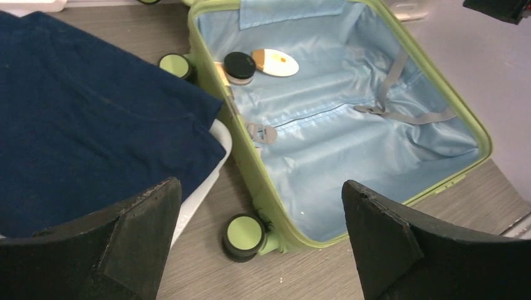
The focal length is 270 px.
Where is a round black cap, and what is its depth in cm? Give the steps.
Position in the image: (238, 62)
Opposite edges: (223, 65), (255, 65)
Apparent size = 255 - 223 = 32 px
Real size ≈ 6.1 cm
Distance from the camera = focal length × real size / apparent size = 270 × 6.1 / 32 = 51.5 cm
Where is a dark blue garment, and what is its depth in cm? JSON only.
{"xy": [102, 134], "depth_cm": 29.4}
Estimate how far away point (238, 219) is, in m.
0.362
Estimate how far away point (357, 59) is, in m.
0.612
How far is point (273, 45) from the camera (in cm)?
56.5
